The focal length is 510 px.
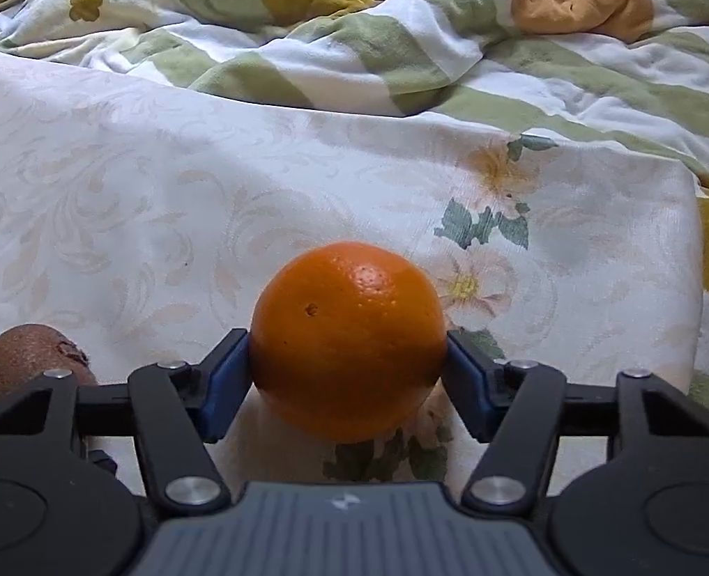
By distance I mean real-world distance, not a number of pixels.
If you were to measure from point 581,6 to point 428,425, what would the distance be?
24.01 inches

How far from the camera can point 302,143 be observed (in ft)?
0.76

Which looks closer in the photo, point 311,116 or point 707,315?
point 311,116

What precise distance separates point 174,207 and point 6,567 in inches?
7.34

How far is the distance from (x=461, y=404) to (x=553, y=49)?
0.57m

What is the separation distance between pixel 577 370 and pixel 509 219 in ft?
0.23

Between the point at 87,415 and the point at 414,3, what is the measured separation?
53.9 cm

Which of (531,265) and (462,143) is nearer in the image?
(531,265)

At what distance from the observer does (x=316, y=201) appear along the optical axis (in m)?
0.21

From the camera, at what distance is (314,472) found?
15.5 centimetres

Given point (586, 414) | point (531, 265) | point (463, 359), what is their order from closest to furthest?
point (586, 414)
point (463, 359)
point (531, 265)

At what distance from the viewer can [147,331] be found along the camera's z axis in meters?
0.18

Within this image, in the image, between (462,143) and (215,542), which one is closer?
(215,542)

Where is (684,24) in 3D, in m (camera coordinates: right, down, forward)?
(0.468, -0.348, 0.549)

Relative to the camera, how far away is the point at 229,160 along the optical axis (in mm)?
221

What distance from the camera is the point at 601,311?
0.17m

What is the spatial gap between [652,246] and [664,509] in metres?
0.15

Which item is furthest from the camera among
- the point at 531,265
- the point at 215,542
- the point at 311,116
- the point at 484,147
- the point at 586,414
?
the point at 311,116

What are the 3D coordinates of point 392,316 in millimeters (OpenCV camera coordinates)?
(9, 7, 123)

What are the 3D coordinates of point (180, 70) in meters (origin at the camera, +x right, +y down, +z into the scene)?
(-0.198, -0.243, 0.530)

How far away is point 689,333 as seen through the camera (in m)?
0.15

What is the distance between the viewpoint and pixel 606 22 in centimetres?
54.9

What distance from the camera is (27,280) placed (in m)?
0.19
